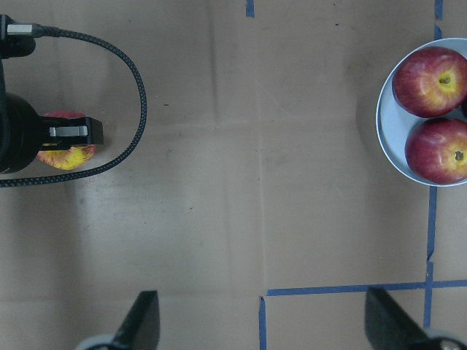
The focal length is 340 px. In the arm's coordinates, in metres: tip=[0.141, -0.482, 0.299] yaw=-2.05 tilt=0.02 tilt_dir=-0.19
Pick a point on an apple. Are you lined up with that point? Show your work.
Apple: pixel (430, 79)
Where the gripper would land: (246, 198)
Error right in the image ≈ 0.200 m
Error up in the image ≈ 0.138 m
Image right, in the arm's axes = (cos(yaw), sin(yaw)) = (cos(-2.05), sin(-2.05)) = (-0.461, -0.887)
Image up, in the arm's axes = (-sin(yaw), cos(yaw)) = (0.887, -0.461)
Move = error right × image right + error up × image up = 0.200 × (-0.461, -0.887) + 0.138 × (0.887, -0.461) = (0.030, -0.241) m
Goal = tip + move = (0.141, -0.482) + (0.030, -0.241) = (0.171, -0.723) m
Distance to move = √(0.030² + (-0.241)²) = 0.243 m
Lined up (within 0.02 m)? 0.243 ≥ 0.02, so no
